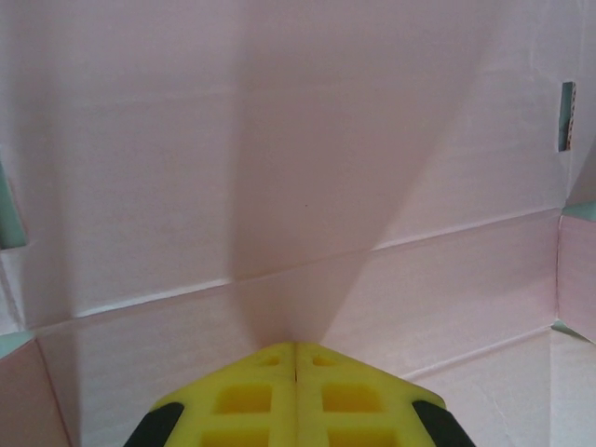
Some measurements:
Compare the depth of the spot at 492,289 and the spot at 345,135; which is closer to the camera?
the spot at 345,135
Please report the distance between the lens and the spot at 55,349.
roughly 0.078 m
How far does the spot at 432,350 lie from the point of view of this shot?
roughly 0.108 m
